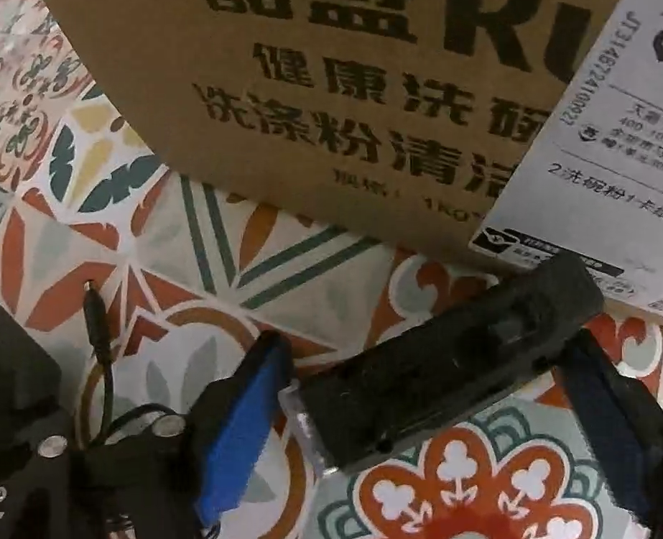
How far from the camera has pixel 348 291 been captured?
13.4 cm

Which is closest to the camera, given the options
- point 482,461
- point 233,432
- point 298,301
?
point 233,432

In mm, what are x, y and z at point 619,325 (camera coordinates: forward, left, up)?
(114, -86, -19)

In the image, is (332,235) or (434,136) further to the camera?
(332,235)

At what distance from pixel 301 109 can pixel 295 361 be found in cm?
7.6

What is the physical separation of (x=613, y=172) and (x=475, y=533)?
0.102 metres

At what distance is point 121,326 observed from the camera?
14.3cm

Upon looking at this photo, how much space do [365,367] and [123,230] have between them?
11.1 centimetres

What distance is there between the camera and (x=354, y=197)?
10.8cm

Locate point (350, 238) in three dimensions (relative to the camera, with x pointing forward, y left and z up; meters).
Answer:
(0.139, -0.006, 0.010)

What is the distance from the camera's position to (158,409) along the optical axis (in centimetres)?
13.1

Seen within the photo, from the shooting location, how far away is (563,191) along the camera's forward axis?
6.7 cm

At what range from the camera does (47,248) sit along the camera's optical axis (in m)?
0.161

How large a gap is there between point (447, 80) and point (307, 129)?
36 mm

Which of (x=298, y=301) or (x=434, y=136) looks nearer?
(x=434, y=136)

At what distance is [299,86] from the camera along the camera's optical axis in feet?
0.237

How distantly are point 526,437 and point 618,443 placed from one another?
1.60 inches

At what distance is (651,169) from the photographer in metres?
0.052

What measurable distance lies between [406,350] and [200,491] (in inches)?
2.05

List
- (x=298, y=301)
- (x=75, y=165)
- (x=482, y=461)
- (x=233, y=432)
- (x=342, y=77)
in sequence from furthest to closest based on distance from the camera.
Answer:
(x=75, y=165)
(x=298, y=301)
(x=482, y=461)
(x=233, y=432)
(x=342, y=77)

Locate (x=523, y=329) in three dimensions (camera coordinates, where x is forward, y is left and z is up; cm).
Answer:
(8.2, -3.8, -1.3)

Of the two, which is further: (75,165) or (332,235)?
(75,165)

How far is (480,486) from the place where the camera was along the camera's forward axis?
108 millimetres
